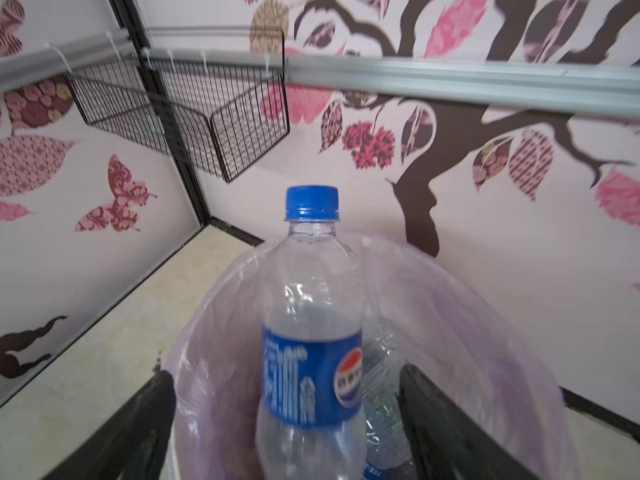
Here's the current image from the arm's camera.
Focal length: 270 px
### Which one is more in the foreground, point (543, 50) or point (161, 307)?
Point (543, 50).

### Say whether point (578, 200) sits closer to the lens than point (201, 381) does.
No.

### Camera-to-point (194, 71) range?
447 mm.

### Which one's further back, point (21, 321) or point (516, 377)?
Point (21, 321).

### What's the distance between point (201, 381) and point (578, 200)?
440 mm.

